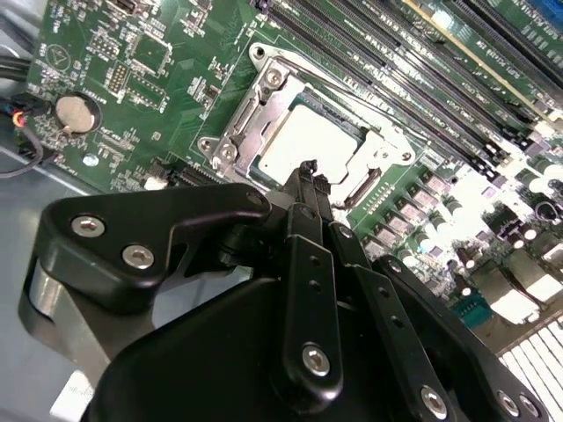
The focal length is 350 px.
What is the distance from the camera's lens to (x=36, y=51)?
0.174 meters

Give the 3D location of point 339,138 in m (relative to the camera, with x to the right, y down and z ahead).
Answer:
(0.030, -0.036, 0.179)

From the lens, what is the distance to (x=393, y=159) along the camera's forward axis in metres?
0.187

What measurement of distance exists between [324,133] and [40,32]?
0.149 m

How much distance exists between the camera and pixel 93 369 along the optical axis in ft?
0.212

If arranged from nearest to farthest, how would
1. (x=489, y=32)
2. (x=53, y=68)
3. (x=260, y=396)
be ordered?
(x=260, y=396) < (x=489, y=32) < (x=53, y=68)

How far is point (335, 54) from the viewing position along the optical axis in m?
0.165

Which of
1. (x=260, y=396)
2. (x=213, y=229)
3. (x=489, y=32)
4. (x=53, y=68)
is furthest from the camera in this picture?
(x=53, y=68)

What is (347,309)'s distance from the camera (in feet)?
0.303

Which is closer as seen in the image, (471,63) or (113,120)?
(471,63)

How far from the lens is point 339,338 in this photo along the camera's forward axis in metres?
0.071

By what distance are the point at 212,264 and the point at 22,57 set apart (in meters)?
0.180

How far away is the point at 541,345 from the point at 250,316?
197 mm

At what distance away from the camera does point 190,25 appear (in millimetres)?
165

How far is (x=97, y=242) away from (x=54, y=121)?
0.160 m

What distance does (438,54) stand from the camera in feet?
0.531

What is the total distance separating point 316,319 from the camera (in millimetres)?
73

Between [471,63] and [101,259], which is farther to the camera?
[471,63]

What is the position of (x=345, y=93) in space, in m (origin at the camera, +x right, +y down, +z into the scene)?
(0.032, -0.058, 0.174)

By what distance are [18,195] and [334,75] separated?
6.81 inches

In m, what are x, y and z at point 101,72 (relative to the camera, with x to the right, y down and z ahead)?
(-0.092, -0.070, 0.177)

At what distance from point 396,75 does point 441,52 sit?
0.022m

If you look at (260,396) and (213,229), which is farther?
(213,229)
